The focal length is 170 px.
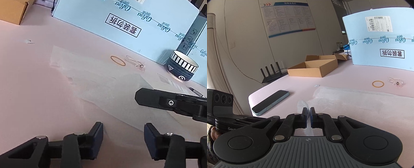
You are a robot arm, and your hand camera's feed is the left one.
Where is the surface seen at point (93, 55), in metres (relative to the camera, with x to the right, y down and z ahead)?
(-0.023, -0.063, 0.376)

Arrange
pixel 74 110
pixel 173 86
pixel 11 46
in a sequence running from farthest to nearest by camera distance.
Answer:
pixel 173 86
pixel 11 46
pixel 74 110

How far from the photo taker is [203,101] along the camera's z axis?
0.131m

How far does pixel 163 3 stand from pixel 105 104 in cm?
49.2

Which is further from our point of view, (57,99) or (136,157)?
(57,99)

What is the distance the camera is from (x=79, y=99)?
0.210m

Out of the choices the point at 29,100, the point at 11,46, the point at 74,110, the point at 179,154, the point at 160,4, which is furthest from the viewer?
the point at 160,4

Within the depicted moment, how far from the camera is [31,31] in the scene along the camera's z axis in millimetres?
330

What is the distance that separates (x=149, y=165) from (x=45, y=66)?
0.608 ft

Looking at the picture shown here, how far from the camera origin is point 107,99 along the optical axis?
0.241 metres

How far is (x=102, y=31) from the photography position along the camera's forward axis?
57.8cm

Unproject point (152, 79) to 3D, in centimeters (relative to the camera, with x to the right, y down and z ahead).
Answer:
(12.4, -1.1, 42.9)

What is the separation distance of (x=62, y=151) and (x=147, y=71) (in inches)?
16.66

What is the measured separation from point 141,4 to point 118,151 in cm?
52.3

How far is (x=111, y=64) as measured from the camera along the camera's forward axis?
1.251ft

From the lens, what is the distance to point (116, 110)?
226 millimetres

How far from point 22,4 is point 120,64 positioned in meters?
0.259

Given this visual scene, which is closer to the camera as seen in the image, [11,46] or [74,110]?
[74,110]

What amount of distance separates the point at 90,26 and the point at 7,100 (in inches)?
18.33

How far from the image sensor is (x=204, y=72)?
75.5 cm

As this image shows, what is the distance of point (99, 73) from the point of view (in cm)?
30.5

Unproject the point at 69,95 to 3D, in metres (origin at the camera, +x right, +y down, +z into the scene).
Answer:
(-0.040, 0.014, 0.206)

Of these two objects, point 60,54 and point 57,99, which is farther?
point 60,54
